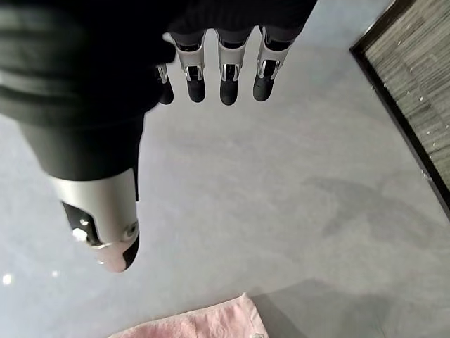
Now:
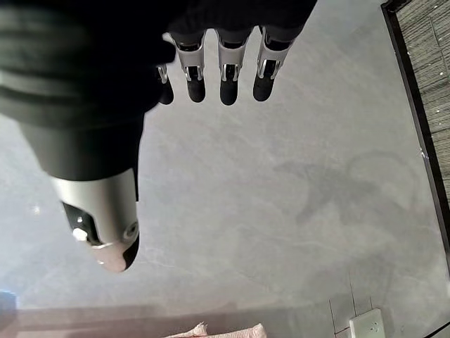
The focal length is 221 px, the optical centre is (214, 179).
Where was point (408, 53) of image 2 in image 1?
[385, 85]
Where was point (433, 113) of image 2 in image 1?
[424, 134]
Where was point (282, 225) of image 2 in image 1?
[297, 274]
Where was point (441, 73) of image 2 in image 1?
[421, 98]
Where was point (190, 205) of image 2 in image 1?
[200, 267]
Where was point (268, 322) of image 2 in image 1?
out of view
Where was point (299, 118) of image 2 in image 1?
[293, 163]
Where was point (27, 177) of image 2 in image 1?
[45, 263]
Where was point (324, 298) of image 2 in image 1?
out of view
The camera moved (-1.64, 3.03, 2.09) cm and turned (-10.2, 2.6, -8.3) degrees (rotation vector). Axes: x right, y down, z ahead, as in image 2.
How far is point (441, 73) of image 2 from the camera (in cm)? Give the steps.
In image 1: (421, 98)
Lens distortion: too large to triangulate
Estimated depth ≈ 57.6 cm
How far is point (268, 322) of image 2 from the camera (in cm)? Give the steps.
In image 1: out of view, so can't triangulate
Estimated depth ≈ 38.2 cm
